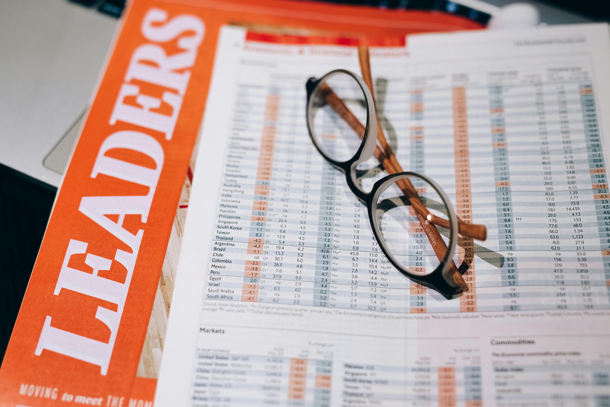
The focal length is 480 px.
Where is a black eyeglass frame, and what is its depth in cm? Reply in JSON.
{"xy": [382, 184], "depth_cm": 23.6}
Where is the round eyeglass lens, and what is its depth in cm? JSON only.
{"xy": [413, 224], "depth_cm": 24.2}
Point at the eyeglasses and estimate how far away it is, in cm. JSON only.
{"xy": [393, 195], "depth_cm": 24.9}
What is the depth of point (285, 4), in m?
0.31
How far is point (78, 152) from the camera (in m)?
0.26
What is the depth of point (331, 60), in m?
0.28
